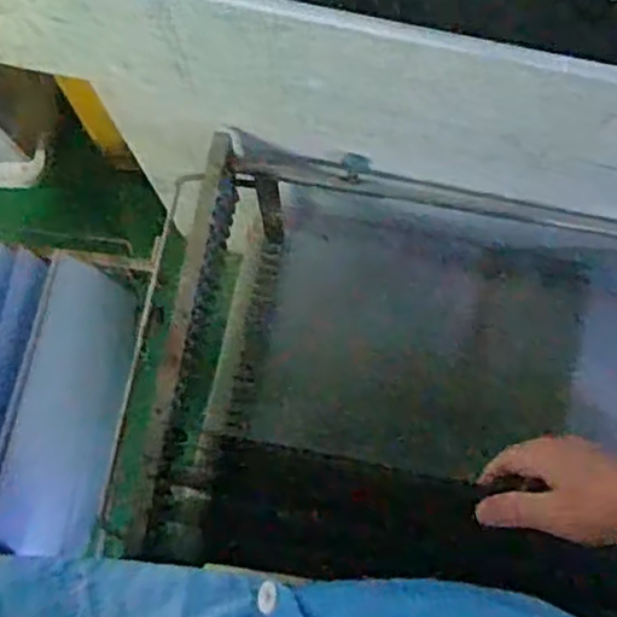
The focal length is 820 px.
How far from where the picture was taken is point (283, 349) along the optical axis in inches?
39.90

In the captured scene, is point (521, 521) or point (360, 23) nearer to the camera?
point (360, 23)

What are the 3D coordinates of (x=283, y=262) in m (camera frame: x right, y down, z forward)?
(-0.031, -0.058, 1.004)

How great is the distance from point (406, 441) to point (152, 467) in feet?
1.22

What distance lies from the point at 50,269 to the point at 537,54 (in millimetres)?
883

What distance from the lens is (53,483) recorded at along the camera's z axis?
4.008 feet

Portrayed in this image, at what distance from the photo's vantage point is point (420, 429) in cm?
100.4

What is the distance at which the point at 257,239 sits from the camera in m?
1.03

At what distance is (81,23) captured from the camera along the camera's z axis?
2.019 feet

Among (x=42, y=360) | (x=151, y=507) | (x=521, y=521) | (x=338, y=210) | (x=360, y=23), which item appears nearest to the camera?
(x=360, y=23)

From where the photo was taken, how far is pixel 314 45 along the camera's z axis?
1.880 ft

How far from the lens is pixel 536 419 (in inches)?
38.85

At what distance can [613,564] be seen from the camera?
0.57 m

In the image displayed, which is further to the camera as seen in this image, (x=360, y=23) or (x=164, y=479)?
(x=164, y=479)

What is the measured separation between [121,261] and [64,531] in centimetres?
41.1

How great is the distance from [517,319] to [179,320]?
434 mm

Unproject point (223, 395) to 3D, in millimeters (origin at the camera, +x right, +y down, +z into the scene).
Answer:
(-101, 102, 996)

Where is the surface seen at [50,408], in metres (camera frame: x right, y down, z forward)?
(-0.380, 0.145, 1.225)

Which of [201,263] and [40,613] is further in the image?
[201,263]

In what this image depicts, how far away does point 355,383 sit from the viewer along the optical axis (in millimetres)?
1013

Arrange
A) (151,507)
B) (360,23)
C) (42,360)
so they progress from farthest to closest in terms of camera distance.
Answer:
(42,360)
(151,507)
(360,23)

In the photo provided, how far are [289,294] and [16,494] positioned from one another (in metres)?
0.50

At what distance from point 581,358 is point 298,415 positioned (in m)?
0.35
